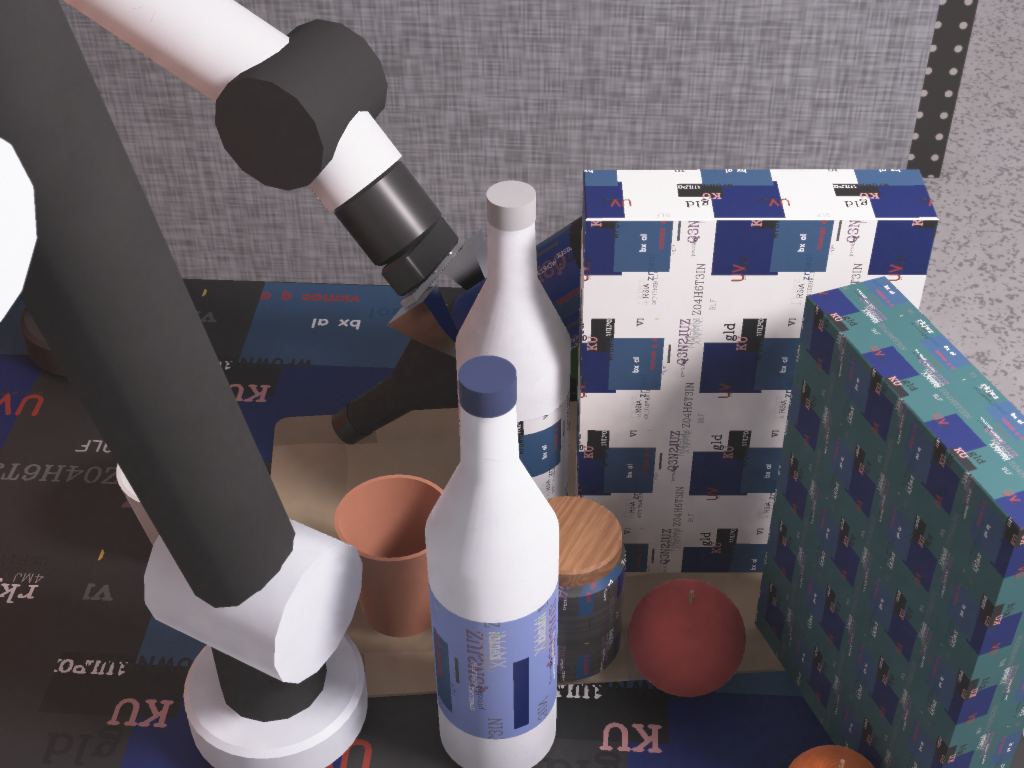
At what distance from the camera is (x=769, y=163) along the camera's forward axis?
1.365 meters

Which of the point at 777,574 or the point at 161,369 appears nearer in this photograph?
the point at 161,369

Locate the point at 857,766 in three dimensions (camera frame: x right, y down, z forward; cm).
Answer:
(20.3, 22.5, 82.0)

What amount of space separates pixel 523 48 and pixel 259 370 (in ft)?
1.295

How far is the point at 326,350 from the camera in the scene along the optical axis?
1.210m

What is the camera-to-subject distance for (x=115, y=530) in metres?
1.049

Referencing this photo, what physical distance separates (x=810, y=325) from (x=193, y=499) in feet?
1.158

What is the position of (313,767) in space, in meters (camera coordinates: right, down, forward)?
(-0.125, 0.241, 0.874)

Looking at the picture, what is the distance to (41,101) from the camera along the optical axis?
519mm

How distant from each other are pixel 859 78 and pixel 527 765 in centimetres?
74.3

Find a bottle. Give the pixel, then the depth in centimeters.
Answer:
(493, 586), 76.2 centimeters

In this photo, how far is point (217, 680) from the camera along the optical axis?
2.939 ft

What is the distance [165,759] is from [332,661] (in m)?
0.123

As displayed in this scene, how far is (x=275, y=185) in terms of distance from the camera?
0.971 m

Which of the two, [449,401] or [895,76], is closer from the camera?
[449,401]

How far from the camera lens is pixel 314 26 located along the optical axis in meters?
0.976

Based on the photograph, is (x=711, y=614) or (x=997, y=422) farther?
(x=711, y=614)

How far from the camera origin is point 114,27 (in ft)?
3.137
